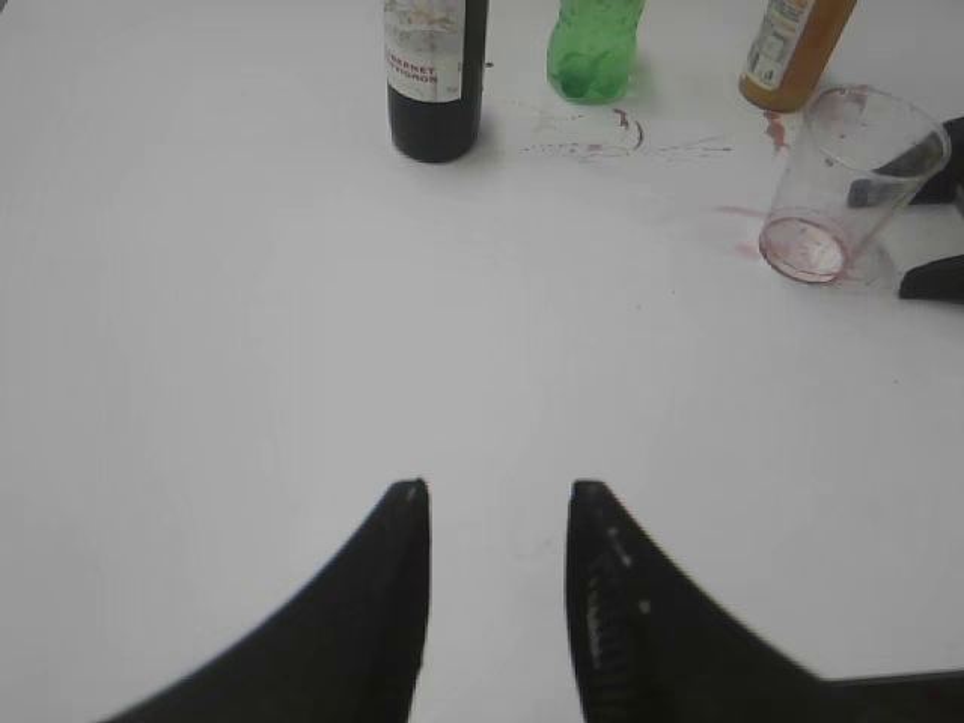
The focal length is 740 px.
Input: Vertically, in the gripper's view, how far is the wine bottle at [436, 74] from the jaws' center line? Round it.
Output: Nudge it 3 inches up.
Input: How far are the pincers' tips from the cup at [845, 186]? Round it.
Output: About 14 inches straight-line.
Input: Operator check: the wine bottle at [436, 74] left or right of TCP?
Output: Hmm, left.
